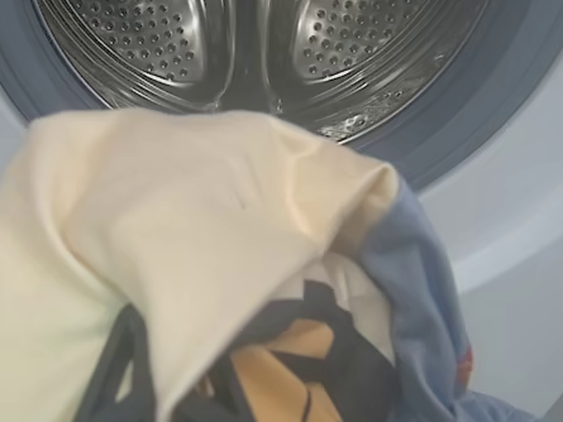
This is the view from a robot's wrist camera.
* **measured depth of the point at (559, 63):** 36.2cm
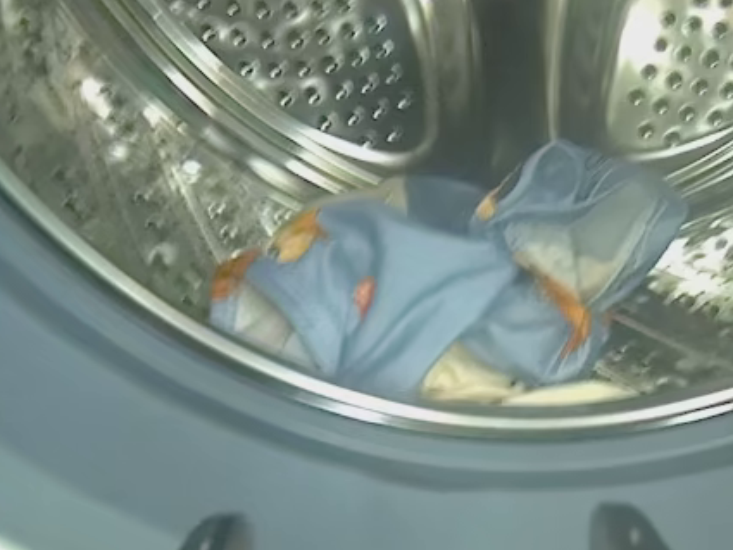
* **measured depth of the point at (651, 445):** 22.7cm
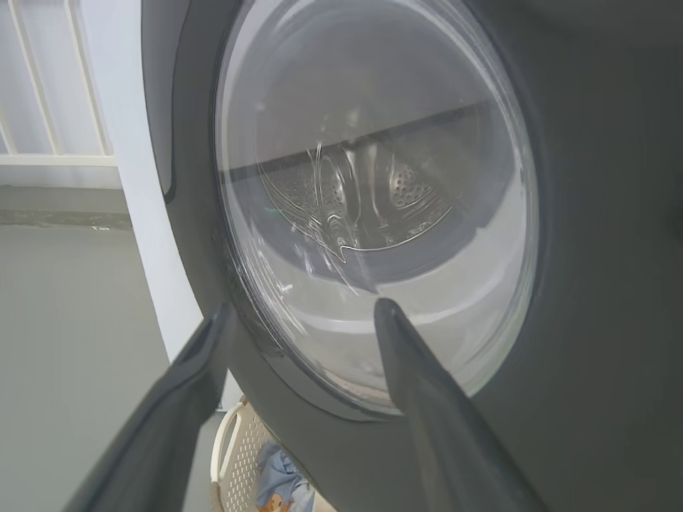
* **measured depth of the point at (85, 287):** 87.8cm
